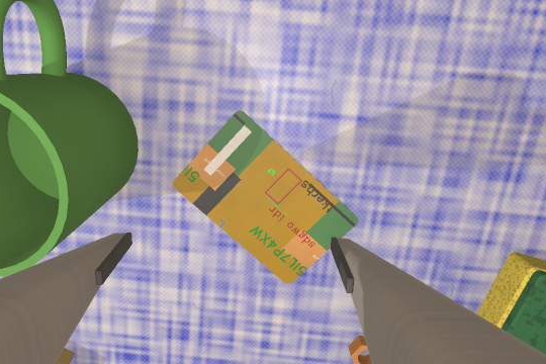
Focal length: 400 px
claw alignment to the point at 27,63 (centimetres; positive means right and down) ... [-10.6, -5.7]
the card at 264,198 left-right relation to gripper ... right
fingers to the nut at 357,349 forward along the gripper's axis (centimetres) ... 6.9
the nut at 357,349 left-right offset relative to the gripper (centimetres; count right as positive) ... +6.5
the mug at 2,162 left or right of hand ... left
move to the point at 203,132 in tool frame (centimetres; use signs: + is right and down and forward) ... [-1.9, -2.3, +7.7]
